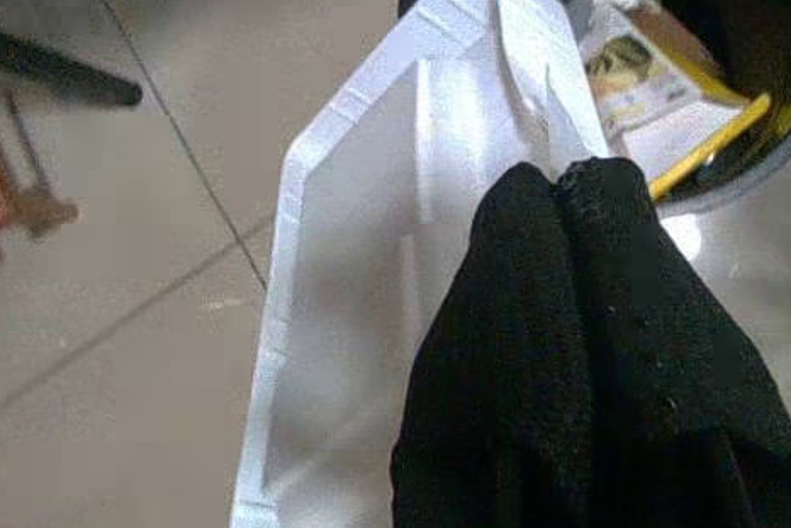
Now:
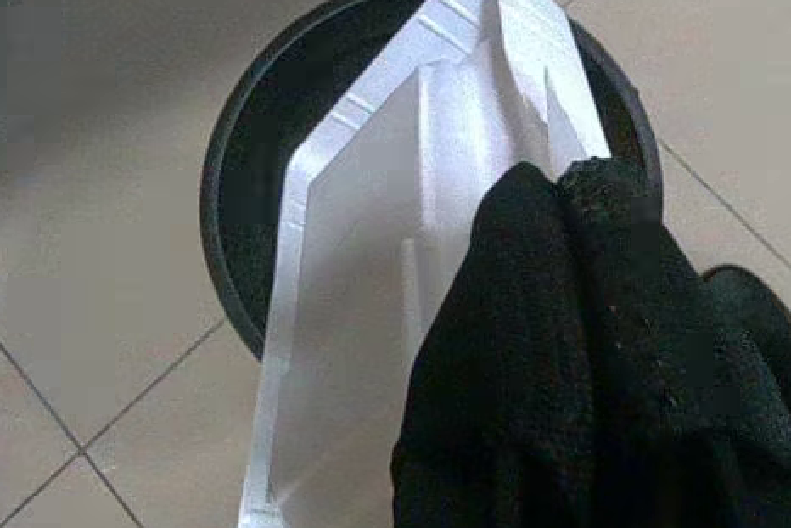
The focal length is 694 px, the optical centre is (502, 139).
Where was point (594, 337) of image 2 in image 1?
on the gripper
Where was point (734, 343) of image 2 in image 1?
on the gripper
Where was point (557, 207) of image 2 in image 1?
on the gripper
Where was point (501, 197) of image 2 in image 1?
on the gripper
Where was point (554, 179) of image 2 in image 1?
on the gripper
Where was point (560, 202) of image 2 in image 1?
on the gripper
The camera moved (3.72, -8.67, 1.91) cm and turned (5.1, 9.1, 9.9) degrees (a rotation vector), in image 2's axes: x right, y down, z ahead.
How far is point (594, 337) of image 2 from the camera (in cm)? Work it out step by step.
Match in image 1: it moves with the camera, so can't triangulate
Depth by eye ≈ 6.4 cm
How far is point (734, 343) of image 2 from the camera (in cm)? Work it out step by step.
Match in image 1: it moves with the camera, so can't triangulate
Depth by eye ≈ 6.3 cm
